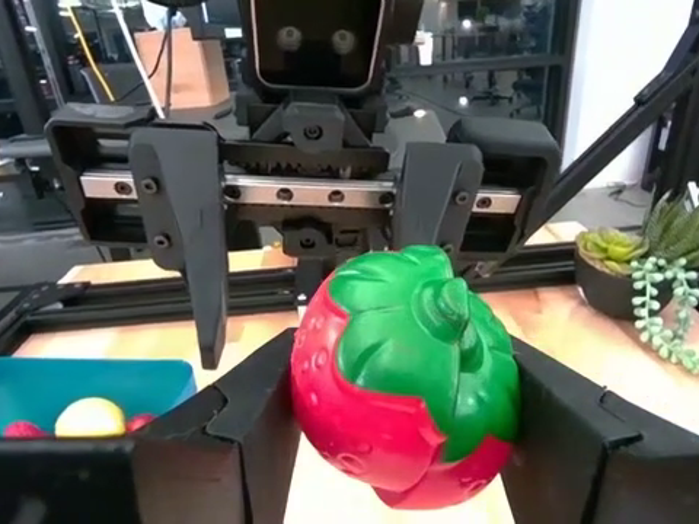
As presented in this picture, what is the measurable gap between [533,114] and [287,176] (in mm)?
3573

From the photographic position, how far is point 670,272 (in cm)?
42.0

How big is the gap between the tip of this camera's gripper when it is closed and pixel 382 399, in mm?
38

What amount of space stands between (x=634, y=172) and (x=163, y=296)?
11.246ft

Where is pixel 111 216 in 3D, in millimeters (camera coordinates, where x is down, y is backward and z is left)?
(-18, -189, 96)

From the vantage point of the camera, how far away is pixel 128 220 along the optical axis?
0.194 meters

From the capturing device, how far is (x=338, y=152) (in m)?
0.184

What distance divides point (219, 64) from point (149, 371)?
33.22 inches

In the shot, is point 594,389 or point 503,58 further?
point 503,58

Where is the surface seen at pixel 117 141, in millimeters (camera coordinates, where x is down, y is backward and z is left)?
(-46, -180, 89)

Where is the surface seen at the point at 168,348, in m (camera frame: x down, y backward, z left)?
(0.088, -0.475, 0.183)

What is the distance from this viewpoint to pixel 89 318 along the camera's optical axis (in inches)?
20.27

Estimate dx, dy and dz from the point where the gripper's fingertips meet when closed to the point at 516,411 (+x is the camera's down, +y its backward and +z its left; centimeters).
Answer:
(0.5, 2.9, -1.8)

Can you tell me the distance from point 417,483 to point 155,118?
0.511 feet

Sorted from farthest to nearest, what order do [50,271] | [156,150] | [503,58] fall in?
1. [503,58]
2. [50,271]
3. [156,150]

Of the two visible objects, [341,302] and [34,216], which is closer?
[341,302]

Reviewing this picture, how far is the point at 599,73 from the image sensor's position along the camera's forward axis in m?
2.886

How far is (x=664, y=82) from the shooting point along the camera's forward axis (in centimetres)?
44.7

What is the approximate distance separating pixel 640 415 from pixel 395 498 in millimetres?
42

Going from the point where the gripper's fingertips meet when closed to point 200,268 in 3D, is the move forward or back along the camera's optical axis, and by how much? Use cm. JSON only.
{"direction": "forward", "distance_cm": 3.8}

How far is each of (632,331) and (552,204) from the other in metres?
0.147

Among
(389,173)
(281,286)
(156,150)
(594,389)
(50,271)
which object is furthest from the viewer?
(50,271)

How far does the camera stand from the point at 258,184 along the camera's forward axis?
0.181m

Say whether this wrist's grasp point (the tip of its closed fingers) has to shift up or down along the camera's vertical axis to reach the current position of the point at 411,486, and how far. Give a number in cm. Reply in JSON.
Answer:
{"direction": "down", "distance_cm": 1.7}

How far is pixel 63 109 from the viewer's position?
165 mm

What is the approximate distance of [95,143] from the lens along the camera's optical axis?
0.571ft

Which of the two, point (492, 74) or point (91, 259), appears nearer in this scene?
point (91, 259)
